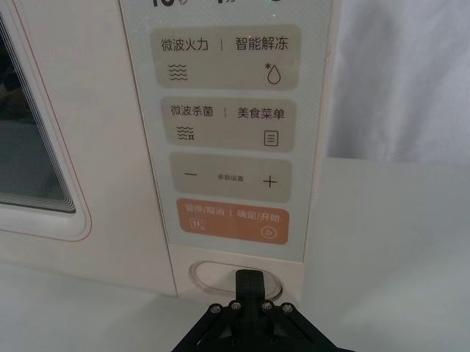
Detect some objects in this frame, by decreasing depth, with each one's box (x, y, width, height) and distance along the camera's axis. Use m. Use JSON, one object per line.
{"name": "white curtain", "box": [328, 0, 142, 165], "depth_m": 0.410}
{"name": "white microwave oven", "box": [0, 0, 338, 301], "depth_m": 0.136}

